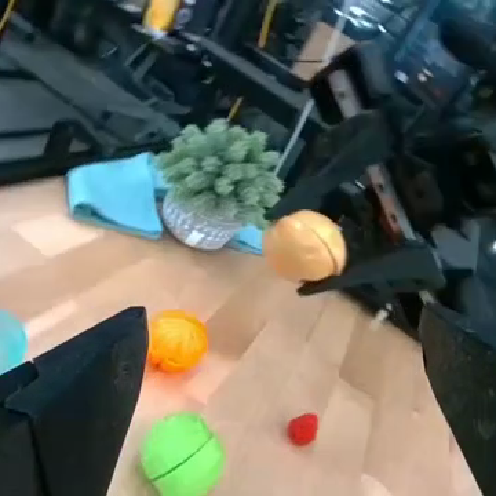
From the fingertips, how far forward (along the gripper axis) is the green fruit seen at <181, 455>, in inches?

4.2

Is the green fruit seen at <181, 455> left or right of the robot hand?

left

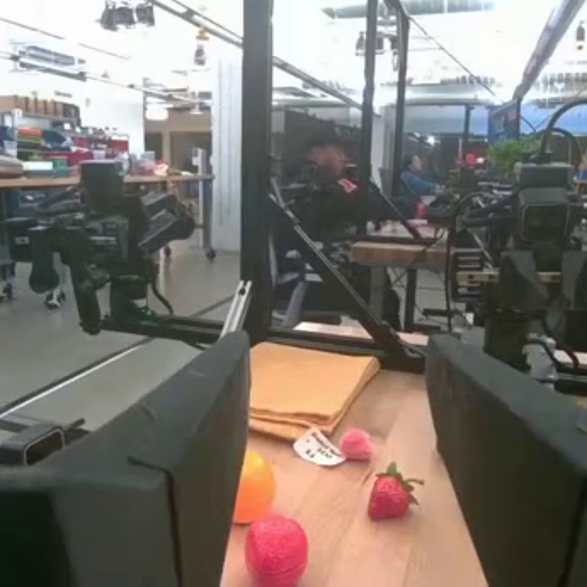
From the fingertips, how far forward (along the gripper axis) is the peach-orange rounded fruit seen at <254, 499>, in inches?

9.5

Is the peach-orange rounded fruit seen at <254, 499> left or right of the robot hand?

left

